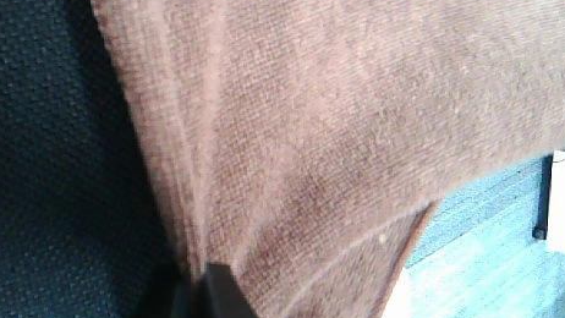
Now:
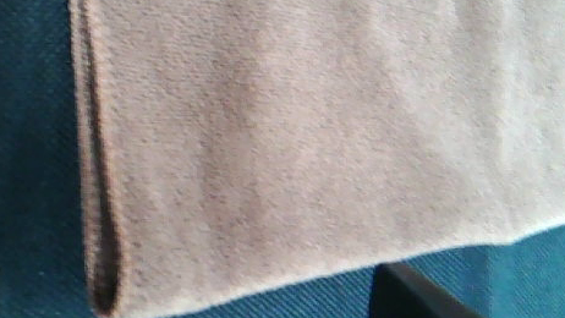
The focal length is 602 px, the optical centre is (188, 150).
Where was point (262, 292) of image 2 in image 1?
out of view
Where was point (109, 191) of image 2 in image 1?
out of view
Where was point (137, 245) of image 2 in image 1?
out of view
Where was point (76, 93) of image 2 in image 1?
out of view
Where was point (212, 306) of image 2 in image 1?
out of view
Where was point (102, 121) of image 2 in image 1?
out of view
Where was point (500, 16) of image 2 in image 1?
out of view
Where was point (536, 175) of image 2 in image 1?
out of view
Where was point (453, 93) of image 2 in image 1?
out of view
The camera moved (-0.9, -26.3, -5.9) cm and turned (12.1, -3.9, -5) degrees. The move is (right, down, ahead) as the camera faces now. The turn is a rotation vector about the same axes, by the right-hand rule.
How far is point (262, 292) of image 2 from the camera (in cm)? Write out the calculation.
Match in image 1: out of view, so can't triangulate
Depth ≈ 18.7 cm
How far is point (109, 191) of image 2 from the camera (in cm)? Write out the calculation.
Match in image 1: out of view, so can't triangulate
Depth ≈ 15.8 cm
